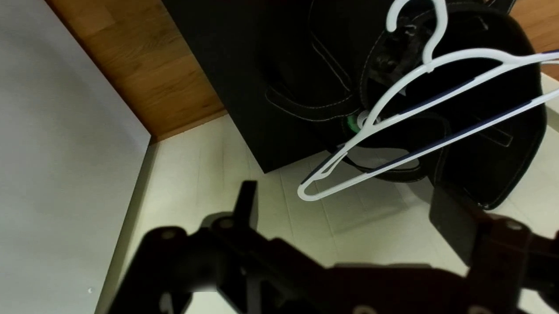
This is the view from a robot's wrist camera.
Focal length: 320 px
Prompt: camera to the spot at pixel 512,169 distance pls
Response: about 51.3 cm

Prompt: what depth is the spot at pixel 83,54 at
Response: about 95.4 cm

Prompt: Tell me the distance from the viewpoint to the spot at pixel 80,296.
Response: about 66.9 cm

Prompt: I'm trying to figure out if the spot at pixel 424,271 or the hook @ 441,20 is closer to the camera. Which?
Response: the spot at pixel 424,271

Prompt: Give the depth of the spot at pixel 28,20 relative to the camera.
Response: about 79.8 cm

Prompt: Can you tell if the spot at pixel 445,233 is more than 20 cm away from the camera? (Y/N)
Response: N

